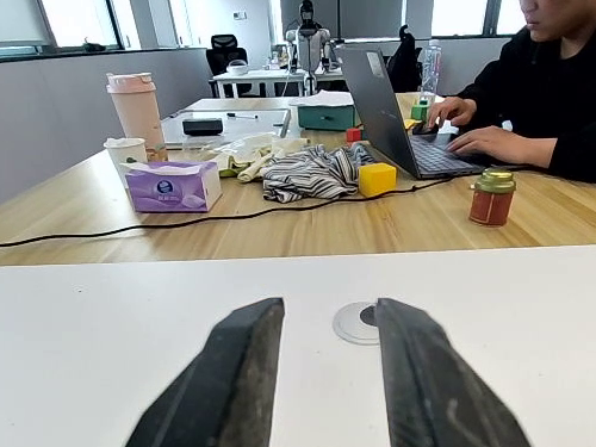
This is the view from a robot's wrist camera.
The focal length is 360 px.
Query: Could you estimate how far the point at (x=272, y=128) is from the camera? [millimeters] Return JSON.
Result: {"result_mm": 1136}
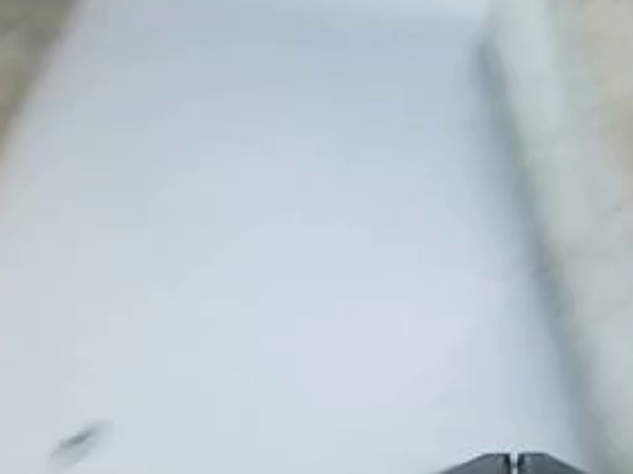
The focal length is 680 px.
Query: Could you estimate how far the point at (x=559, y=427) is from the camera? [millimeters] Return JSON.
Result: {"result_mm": 103}
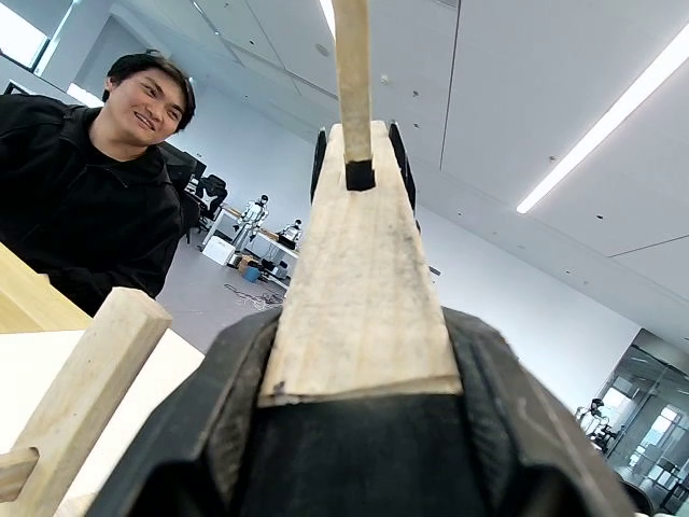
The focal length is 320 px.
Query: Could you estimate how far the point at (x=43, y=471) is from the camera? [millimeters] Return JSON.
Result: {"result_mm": 170}
